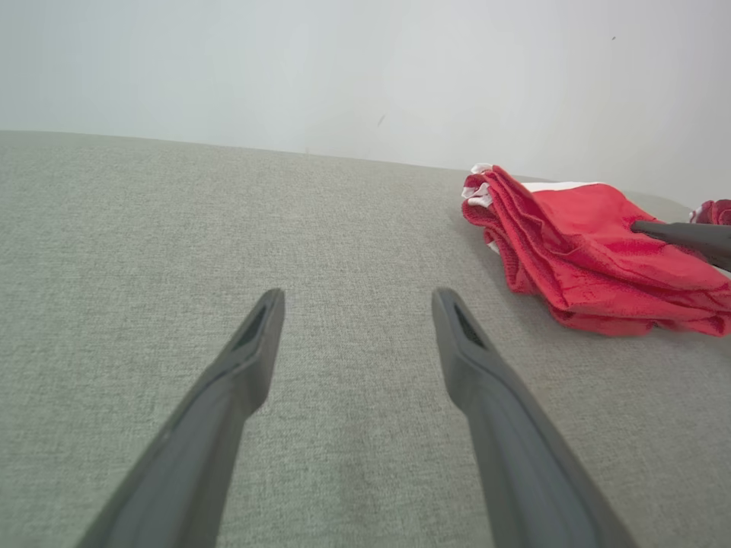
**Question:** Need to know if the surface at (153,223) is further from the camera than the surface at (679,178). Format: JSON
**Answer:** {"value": false}

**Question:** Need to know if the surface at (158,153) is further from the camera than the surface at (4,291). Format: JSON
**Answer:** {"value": true}

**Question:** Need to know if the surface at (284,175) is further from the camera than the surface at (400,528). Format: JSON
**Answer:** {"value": true}

